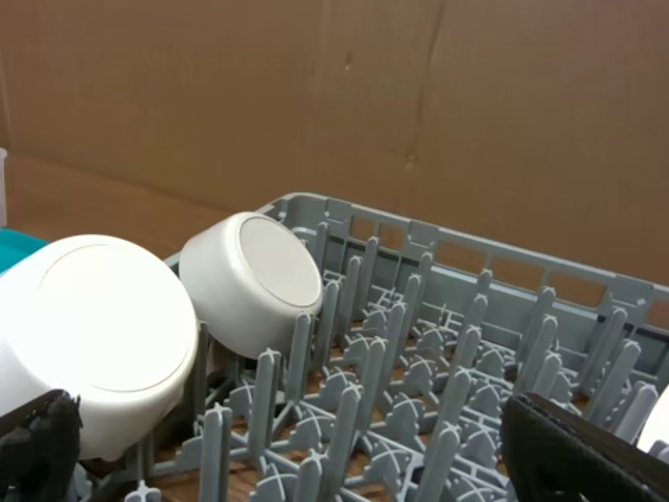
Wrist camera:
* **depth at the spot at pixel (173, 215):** 25.2 inches
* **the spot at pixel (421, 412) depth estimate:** 13.2 inches
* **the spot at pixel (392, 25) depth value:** 20.9 inches
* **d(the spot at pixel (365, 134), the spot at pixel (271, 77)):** 6.0 inches
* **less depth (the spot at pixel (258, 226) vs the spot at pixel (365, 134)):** the spot at pixel (258, 226)
